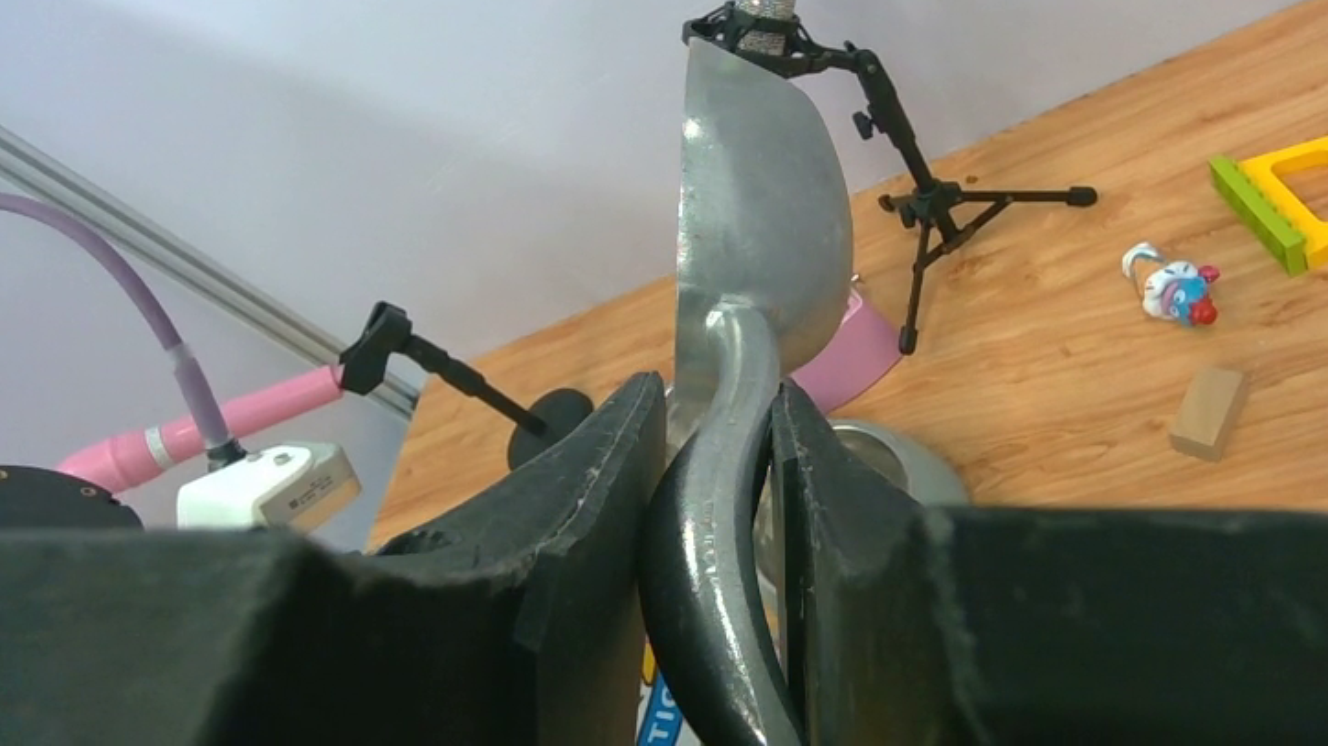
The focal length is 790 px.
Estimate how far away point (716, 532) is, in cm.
10.6
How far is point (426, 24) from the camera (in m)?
0.68
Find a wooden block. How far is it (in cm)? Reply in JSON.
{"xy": [1217, 393], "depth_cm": 45.9}
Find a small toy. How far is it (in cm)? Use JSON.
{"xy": [1169, 279], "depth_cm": 50.5}
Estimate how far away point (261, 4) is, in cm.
66.8
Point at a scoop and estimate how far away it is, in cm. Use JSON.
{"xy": [763, 261], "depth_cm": 16.1}
